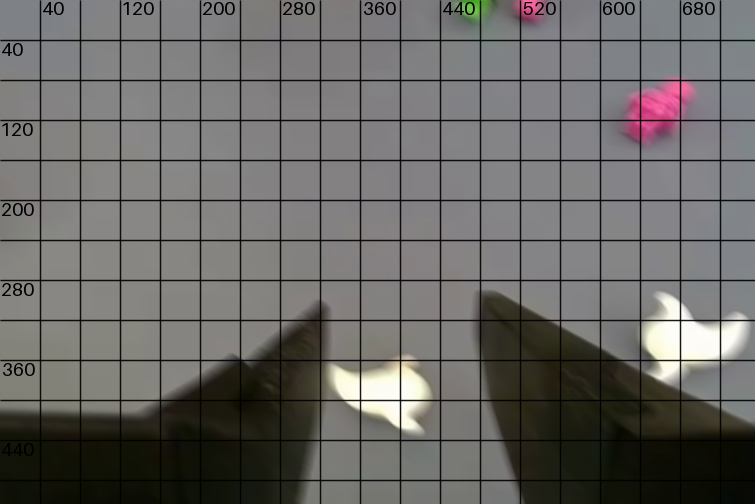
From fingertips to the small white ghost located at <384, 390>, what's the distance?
approximately 4.9 cm
